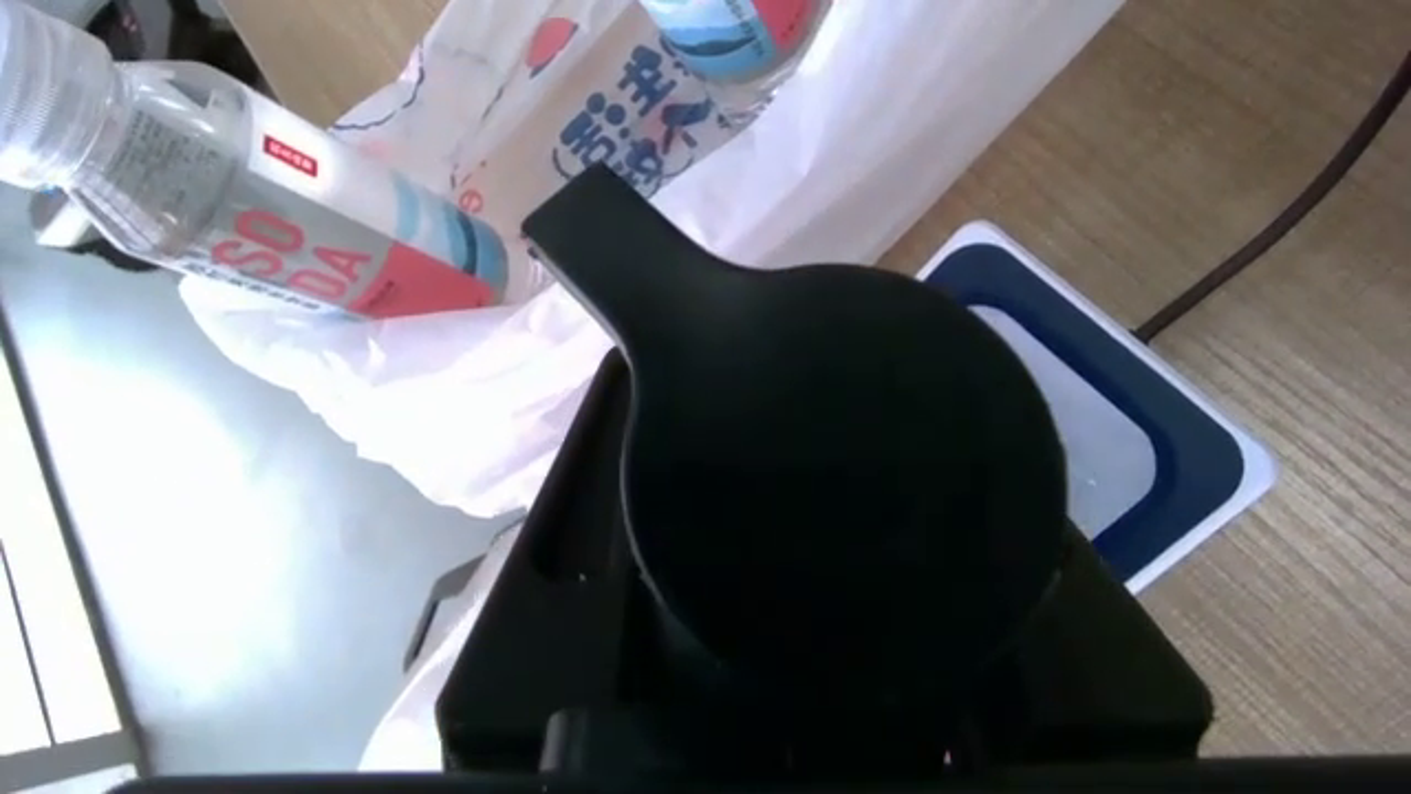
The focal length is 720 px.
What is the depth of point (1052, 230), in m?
0.233
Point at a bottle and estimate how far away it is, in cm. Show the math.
Pixel: (223, 190)
Endpoints: (215, 276), (273, 105)
Size in pixels = √((273 − 215)² + (276 − 105)²) = 181 px
Real size ≈ 5.2 cm
Depth = focal length × real size / size in pixels = 720 × 5.2 / 181 = 20.7 cm
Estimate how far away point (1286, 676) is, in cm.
19.5
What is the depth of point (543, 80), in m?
0.310
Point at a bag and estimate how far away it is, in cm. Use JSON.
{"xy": [541, 84], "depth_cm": 31.1}
